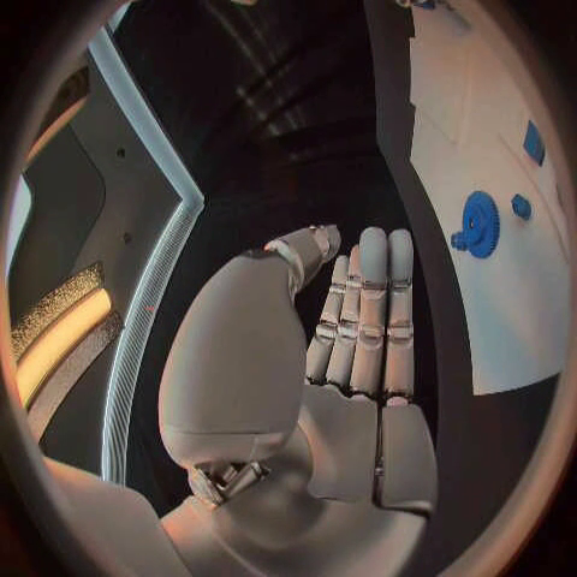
Please tell me the depth of point (176, 251) as seen from the camera.
1.37 m
what's the real distance point (176, 251) to point (171, 245)
0.07 m
Looking at this photo, what's the depth of point (171, 245)?
1.34 m
